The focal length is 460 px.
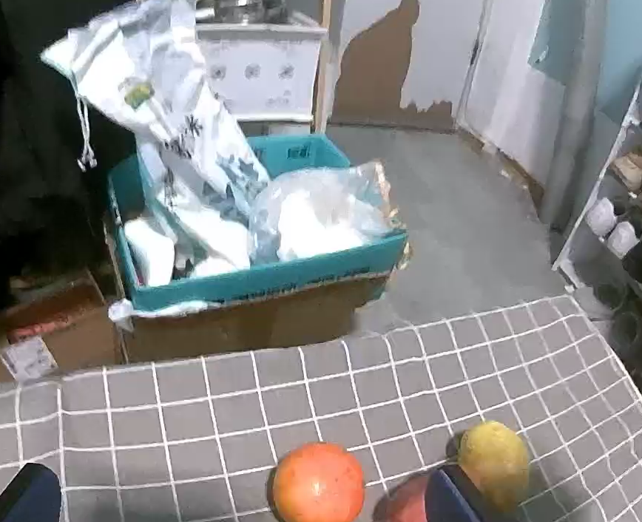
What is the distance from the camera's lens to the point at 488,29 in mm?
1603

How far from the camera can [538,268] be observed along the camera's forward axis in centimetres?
127.7

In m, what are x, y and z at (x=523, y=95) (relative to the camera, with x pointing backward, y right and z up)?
(-1.600, 0.817, 0.674)

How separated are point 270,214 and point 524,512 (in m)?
0.436

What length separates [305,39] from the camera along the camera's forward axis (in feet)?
2.171

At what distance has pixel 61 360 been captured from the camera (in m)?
0.625

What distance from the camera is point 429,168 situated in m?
1.601

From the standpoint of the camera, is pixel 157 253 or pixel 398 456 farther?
pixel 157 253

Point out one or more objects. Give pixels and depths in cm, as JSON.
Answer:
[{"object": "teal crate", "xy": [259, 275], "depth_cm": 50.7}, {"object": "grey checked tablecloth", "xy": [170, 430], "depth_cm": 31.7}]

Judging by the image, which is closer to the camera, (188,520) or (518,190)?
(188,520)

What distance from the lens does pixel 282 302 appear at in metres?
0.557

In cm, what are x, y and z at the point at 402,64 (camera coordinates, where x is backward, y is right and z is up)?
(-165.1, 34.1, 77.3)

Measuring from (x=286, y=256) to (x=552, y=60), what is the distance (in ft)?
4.949

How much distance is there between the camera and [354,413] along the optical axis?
0.370 m

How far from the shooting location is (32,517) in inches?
2.87

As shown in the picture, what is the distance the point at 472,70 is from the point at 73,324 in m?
1.780

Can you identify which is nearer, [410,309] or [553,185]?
[410,309]

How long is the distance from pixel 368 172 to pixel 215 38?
0.319 metres
